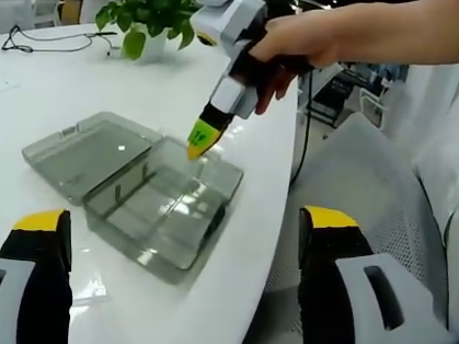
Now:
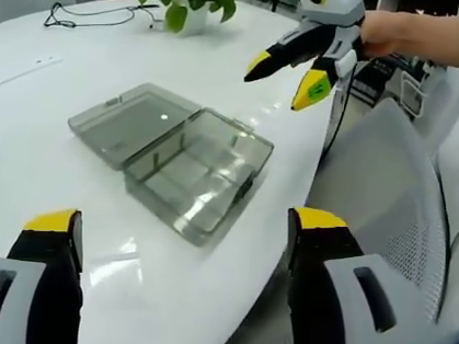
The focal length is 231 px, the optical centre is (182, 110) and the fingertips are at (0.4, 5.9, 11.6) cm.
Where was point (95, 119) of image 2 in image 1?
[52, 149]
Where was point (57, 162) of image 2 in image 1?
[12, 196]
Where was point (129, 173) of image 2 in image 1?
[90, 209]
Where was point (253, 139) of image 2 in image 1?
[221, 166]
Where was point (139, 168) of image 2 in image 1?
[100, 202]
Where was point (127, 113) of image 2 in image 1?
[85, 143]
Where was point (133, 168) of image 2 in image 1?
[93, 202]
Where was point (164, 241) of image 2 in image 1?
[137, 281]
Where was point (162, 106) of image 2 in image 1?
[121, 136]
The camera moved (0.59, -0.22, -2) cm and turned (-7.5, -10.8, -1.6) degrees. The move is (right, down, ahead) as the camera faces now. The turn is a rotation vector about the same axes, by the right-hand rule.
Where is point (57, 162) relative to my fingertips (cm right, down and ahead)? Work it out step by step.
Match in image 1: (12, 196)
Lens distortion: too large to triangulate
Estimated depth ≈ 26.5 cm
Right of the camera ≈ -16.4 cm
Down from the camera ≈ 6.9 cm
From the fingertips = (right, down, depth) − fingertips = (-16.4, 6.9, 26.5) − (0.4, 5.9, 11.6) = (-16.8, 1.0, 14.9) cm
Is that point where the fingertips would close? no
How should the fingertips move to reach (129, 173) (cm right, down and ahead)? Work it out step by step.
Match in image 1: (90, 209)
Lens distortion: too large to triangulate
Estimated depth ≈ 22.3 cm
Right of the camera ≈ -5.3 cm
Down from the camera ≈ 6.4 cm
From the fingertips = (right, down, depth) − fingertips = (-5.3, 6.4, 22.3) − (0.4, 5.9, 11.6) = (-5.7, 0.5, 10.7) cm
Is that point where the fingertips would close? no
